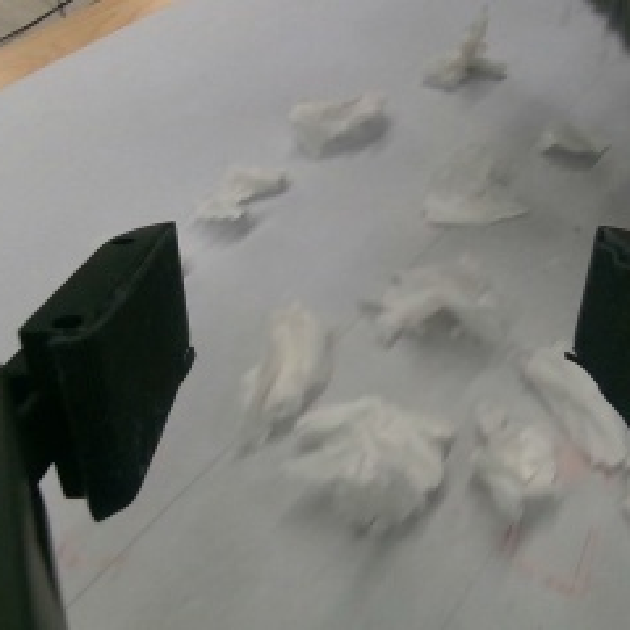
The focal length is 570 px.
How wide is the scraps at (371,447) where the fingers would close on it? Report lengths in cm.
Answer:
It measures about 5.3 centimeters.
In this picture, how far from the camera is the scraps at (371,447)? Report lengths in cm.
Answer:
19.8 centimeters.
